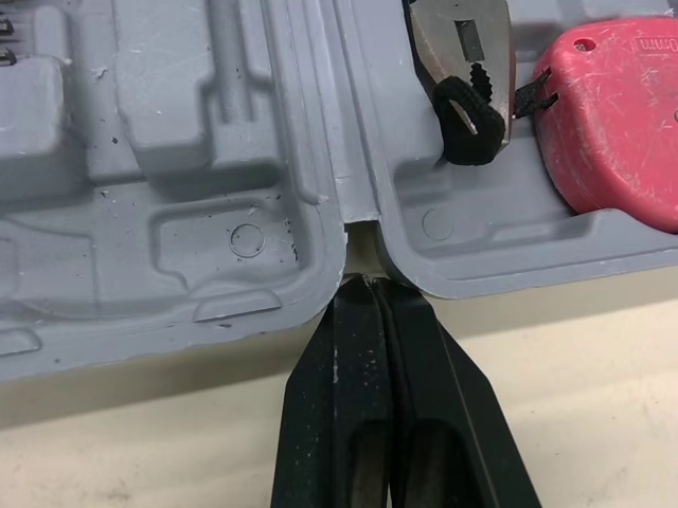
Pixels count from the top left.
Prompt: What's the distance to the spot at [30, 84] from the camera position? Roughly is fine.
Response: 8cm

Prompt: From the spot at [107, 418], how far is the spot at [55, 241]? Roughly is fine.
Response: 4cm

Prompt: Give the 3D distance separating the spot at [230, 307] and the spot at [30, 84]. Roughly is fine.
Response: 6cm

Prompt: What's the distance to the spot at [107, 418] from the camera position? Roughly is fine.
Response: 9cm

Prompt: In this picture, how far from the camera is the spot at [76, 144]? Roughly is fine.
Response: 9cm

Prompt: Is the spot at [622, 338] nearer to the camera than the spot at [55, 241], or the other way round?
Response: the spot at [55, 241]

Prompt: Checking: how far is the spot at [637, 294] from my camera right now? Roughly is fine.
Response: 12cm

